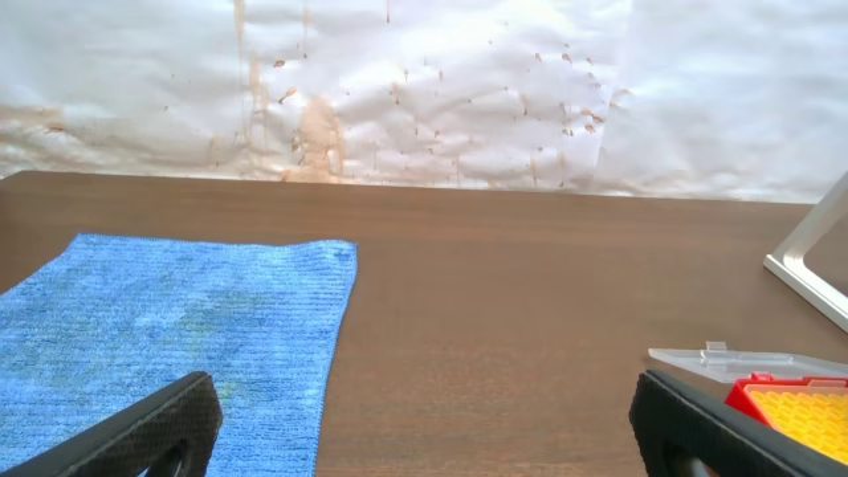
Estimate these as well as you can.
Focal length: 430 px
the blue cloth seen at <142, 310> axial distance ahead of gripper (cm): 20.8
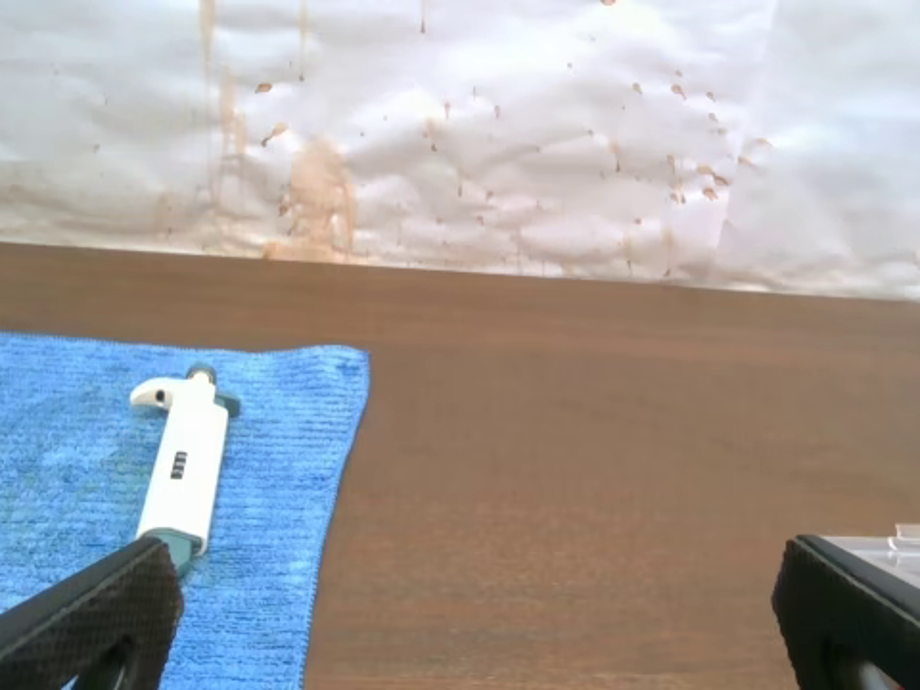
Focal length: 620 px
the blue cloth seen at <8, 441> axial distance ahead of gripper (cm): 20.3
